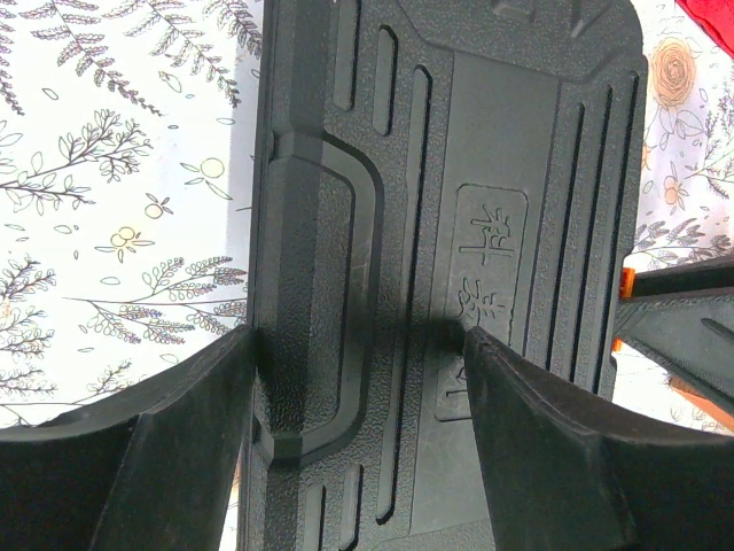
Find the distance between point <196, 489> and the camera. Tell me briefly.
Roughly 0.097 m.
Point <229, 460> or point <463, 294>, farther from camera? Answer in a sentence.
Point <463, 294>, it's more distant.
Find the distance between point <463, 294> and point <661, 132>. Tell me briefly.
Roughly 0.202 m in a straight line.
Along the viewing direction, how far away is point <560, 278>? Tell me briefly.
Looks like 0.163 m.
